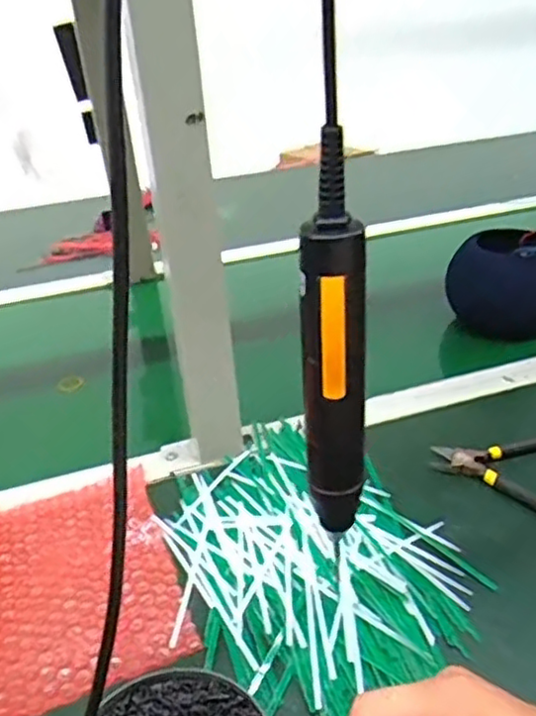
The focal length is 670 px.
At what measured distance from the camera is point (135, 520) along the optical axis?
1.750 feet

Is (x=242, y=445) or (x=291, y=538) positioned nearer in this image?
(x=291, y=538)

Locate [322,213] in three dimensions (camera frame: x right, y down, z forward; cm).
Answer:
(2.5, -6.5, 31.1)

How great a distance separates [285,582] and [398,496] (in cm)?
13.0

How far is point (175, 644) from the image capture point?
1.433 feet

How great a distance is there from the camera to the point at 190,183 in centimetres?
49.6

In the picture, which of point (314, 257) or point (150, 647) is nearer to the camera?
point (314, 257)

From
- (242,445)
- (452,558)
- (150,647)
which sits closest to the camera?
(150,647)

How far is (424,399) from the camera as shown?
0.686 meters

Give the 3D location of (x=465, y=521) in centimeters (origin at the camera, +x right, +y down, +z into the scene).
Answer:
(15.8, 13.1, 52.4)

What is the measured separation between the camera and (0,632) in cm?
45.6

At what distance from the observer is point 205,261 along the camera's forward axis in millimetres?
526

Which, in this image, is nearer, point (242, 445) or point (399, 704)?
point (399, 704)

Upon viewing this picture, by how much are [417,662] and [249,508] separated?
7.19 inches

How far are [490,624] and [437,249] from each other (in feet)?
2.555

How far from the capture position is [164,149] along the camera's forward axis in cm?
48.3

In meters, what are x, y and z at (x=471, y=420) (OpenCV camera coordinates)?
(0.199, 0.061, 0.648)

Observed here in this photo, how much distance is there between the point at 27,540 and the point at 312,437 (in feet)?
0.927

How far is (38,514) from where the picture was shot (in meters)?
0.554

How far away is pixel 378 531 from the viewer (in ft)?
1.669

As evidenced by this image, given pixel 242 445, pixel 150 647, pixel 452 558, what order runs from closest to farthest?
1. pixel 150 647
2. pixel 452 558
3. pixel 242 445

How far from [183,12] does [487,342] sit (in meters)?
0.519

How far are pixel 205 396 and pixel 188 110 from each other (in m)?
0.233
